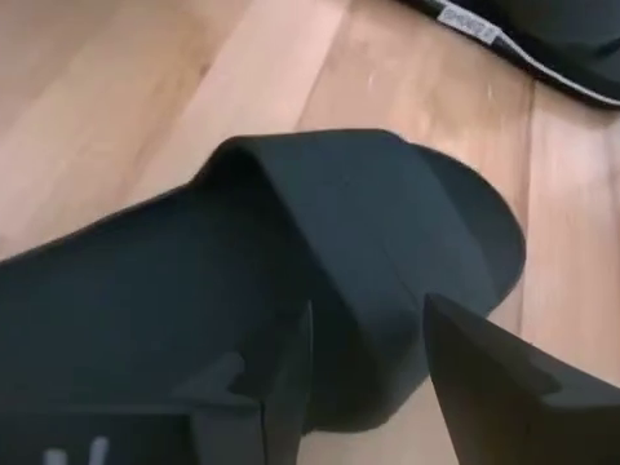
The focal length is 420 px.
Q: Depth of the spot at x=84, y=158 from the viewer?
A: around 161 mm
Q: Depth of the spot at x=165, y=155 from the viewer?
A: around 172 mm
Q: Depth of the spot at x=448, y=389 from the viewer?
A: around 86 mm
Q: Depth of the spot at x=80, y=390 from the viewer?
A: around 119 mm
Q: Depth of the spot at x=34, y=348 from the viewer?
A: around 120 mm
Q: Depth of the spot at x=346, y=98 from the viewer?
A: around 216 mm
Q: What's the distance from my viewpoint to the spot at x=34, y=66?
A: around 169 mm
